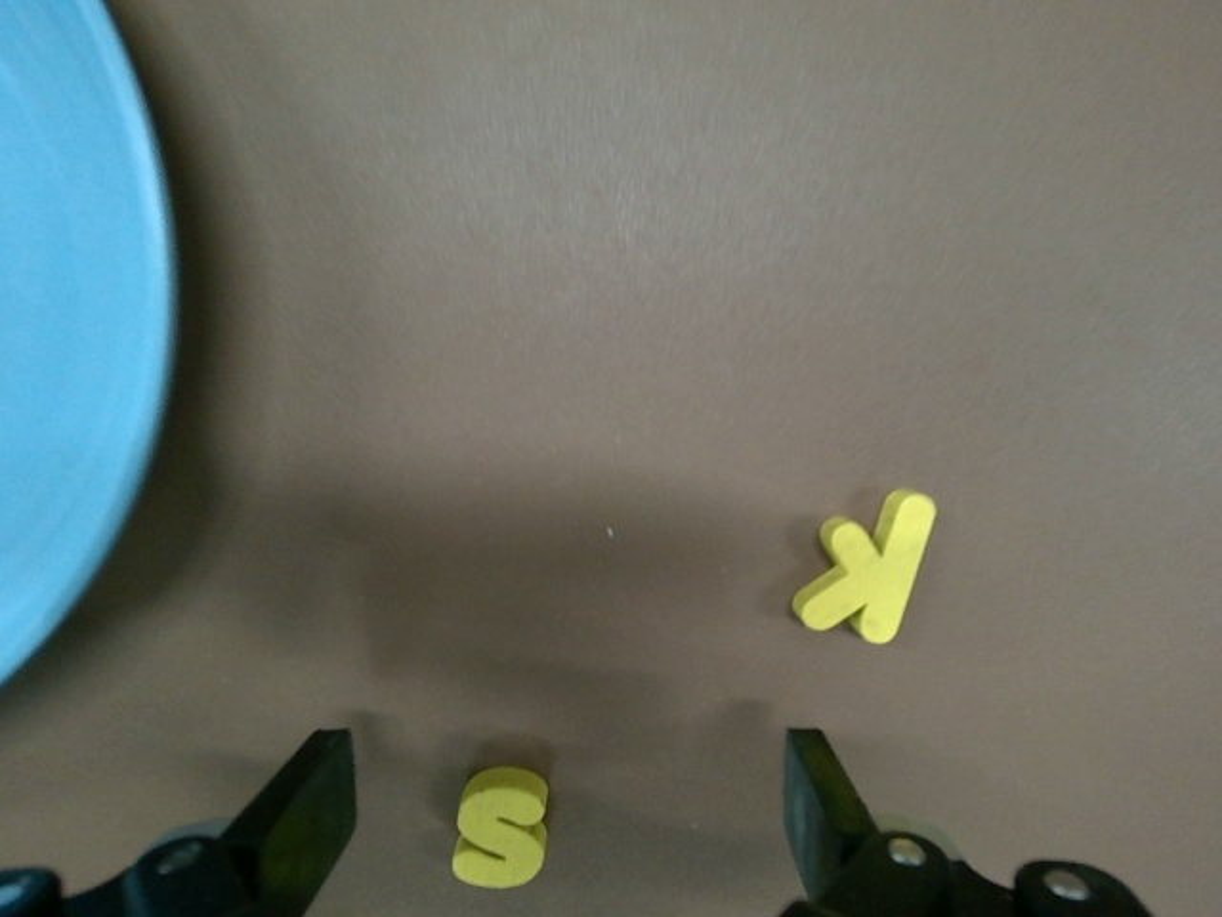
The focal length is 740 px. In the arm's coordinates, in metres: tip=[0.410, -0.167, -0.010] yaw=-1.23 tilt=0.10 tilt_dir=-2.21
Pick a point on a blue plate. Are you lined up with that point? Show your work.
Blue plate: pixel (86, 276)
Where the gripper would land: (570, 746)
Offset right in the picture: about -0.085 m
Offset up in the picture: about 0.102 m
Picture right, in the arm's axes = (cos(yaw), sin(yaw)) = (cos(-1.23), sin(-1.23)) = (0.334, -0.942)
Picture up, in the arm's axes = (-sin(yaw), cos(yaw)) = (0.942, 0.334)
Move = offset right * picture right + offset up * picture up = -0.085 * (0.334, -0.942) + 0.102 * (0.942, 0.334) = (0.068, 0.114) m
Target = tip + move = (0.410, -0.167) + (0.068, 0.114) = (0.478, -0.053) m
Length of the move = sqrt(0.068^2 + 0.114^2) = 0.133 m
Lined up (within 0.02 m)? 0.133 >= 0.02, so no
